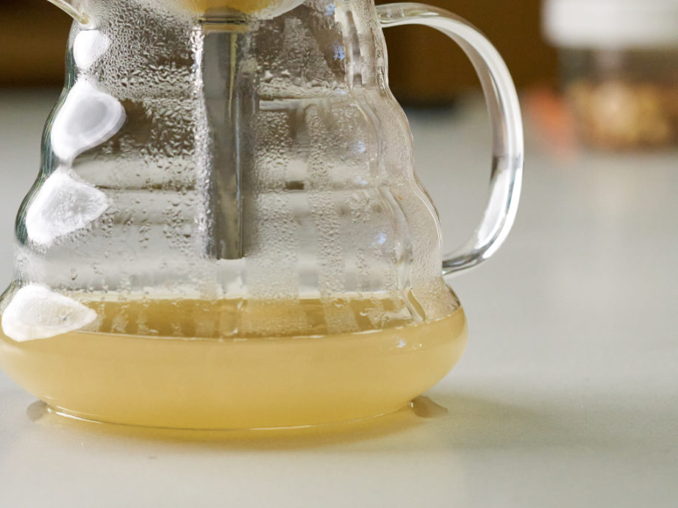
Estimate depth: the metal rod inside pitcher near (224, 133). Reply in plain English. -> I'd estimate 62.0 centimetres.
Tell me the distance from the viewpoint to the glass pitcher near (236, 198). Reply in plain English. -> It's 61.7 centimetres away.
Quick one: depth of the spot at (110, 421)? Reply in plain English. -> Roughly 62.4 centimetres.
Range to the pitcher handle? Reply in plain English. -> It's roughly 66.3 centimetres from the lens.
does the spot at (198, 341) sit further than 30 centimetres away from the lens
Yes or no? -> yes
Range to the spot at (198, 246)? Reply in plain English. -> 61.2 centimetres, roughly.
